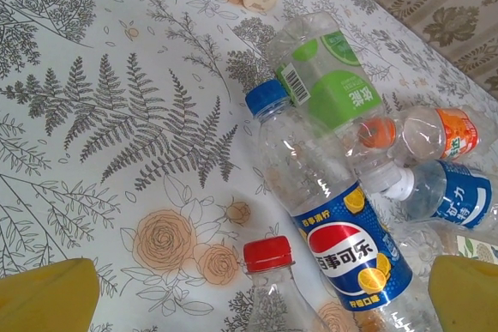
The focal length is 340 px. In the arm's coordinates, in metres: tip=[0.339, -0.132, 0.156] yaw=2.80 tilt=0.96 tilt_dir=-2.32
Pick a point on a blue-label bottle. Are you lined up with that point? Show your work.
Blue-label bottle: at (348, 253)
Where the gripper would land if lowered straight down: (152, 284)
Error right in the image ≈ 0.114 m
Error up in the image ≈ 0.018 m
Image right, in the arm's axes = (cos(yaw), sin(yaw)) = (cos(2.80), sin(2.80)) = (-0.942, 0.335)
Image up, in the arm's axes = (-sin(yaw), cos(yaw)) = (-0.335, -0.942)
Move = error right × image right + error up × image up = 0.114 × (-0.942, 0.335) + 0.018 × (-0.335, -0.942) = (-0.113, 0.021) m
Goal = tip + move = (0.339, -0.132) + (-0.113, 0.021) = (0.226, -0.111) m
Distance to move = √((-0.113)² + 0.021²) = 0.115 m
Lined up (within 0.02 m)? 0.115 ≥ 0.02, so no
